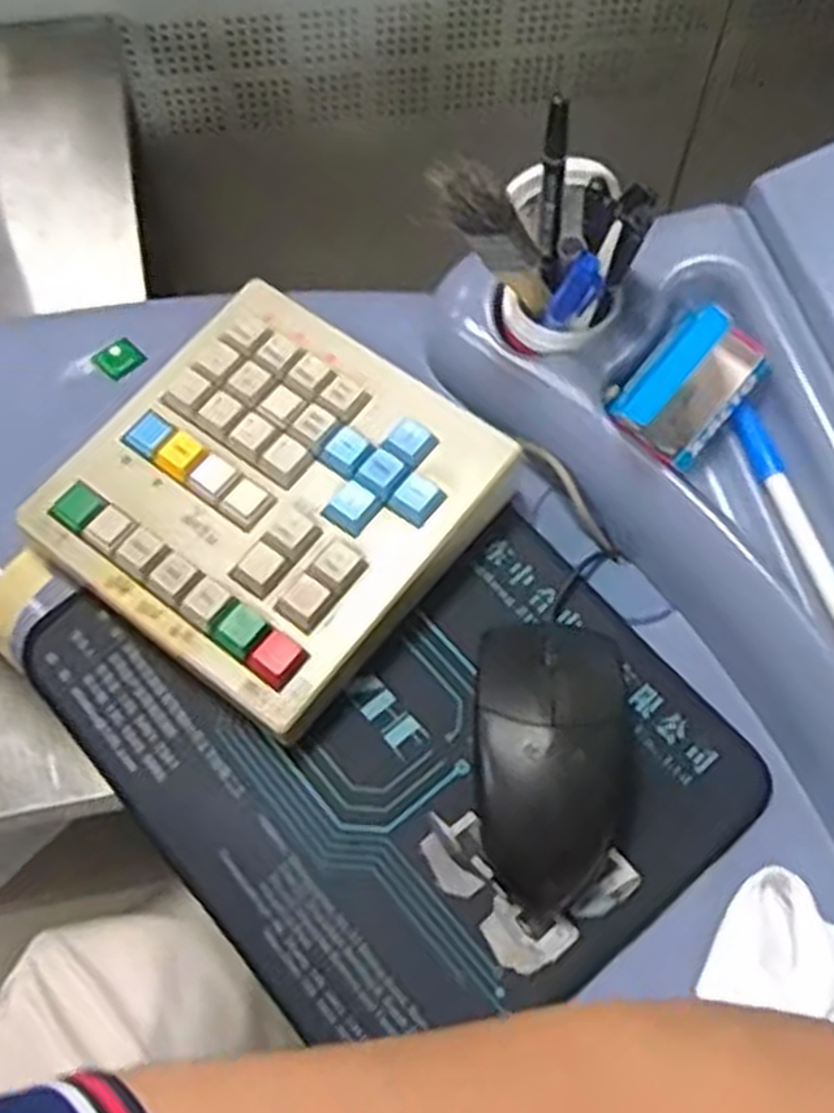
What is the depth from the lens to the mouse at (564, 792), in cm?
40.1
